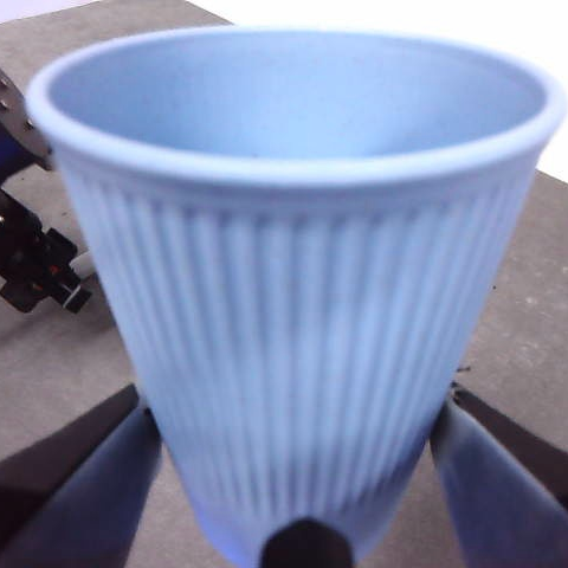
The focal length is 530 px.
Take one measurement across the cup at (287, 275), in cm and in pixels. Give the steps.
Physical span ≈ 6.3 cm
Opposite edges: (124, 341), (531, 178)
Span in pixels = √((531 - 124)² + (341 - 178)²) = 438 px
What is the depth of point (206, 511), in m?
0.11
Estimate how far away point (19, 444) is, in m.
0.38
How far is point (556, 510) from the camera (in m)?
0.08
